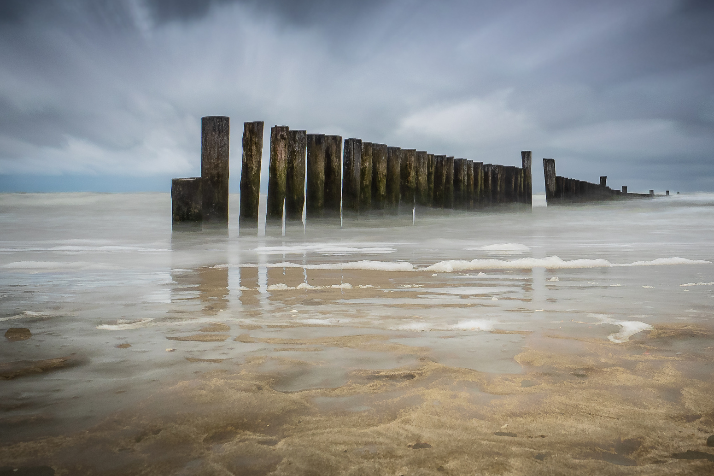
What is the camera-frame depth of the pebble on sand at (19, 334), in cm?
183.7
